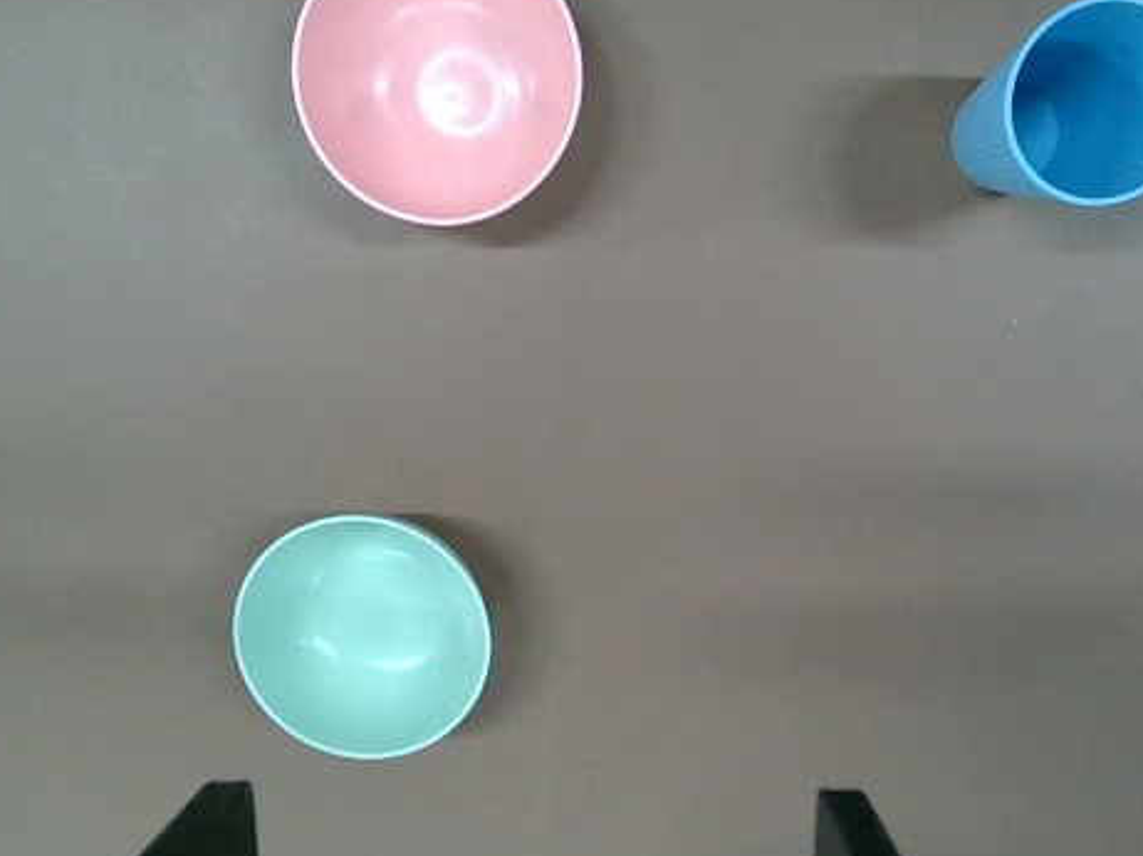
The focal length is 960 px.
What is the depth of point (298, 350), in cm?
52.5
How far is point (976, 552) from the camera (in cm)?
53.9
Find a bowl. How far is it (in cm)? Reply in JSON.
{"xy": [439, 72], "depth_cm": 48.3}
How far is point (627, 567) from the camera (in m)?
0.545
